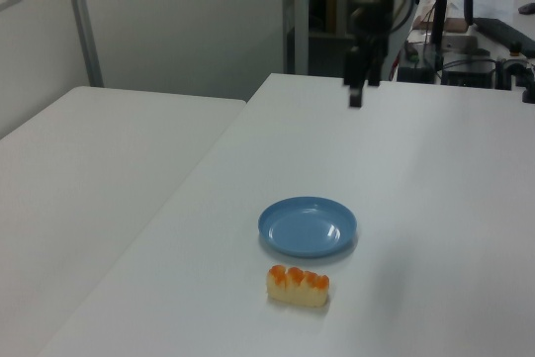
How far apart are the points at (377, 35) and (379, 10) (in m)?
0.04
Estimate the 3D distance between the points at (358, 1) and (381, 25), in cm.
5.0
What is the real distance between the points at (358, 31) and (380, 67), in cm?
12.0
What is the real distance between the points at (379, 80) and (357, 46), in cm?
12.0
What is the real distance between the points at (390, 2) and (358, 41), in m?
0.07
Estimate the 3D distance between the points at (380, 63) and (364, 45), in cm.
9.9
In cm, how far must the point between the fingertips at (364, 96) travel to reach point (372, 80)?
4.5
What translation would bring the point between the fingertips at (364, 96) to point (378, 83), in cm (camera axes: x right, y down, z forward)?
2.9, -2.8, 2.2
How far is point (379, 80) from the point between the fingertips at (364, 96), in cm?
4.7
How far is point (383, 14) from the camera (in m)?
0.92
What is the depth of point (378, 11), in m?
0.92
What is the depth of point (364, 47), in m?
0.95
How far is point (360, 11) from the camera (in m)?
0.93
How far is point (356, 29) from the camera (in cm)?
94.2
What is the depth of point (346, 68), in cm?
94.9
